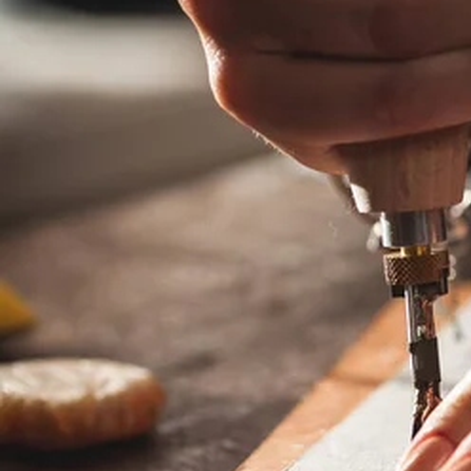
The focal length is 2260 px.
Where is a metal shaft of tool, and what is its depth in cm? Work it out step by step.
Location: (422, 356)
Endpoints: (413, 437), (418, 287)
Apparent size = √((418 - 413)² + (437 - 287)²) = 150 px
True size ≈ 3.3 cm
Depth = focal length · true size / apparent size = 2260 · 3.3 / 150 = 49.7 cm
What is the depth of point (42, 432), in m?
0.582
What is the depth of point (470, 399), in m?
0.493
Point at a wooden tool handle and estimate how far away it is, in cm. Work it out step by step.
Location: (409, 171)
Endpoints: (352, 185), (466, 158)
Apparent size = √((466 - 352)² + (185 - 158)²) = 117 px
True size ≈ 2.5 cm
Depth = focal length · true size / apparent size = 2260 · 2.5 / 117 = 48.3 cm
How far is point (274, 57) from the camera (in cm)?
47.9
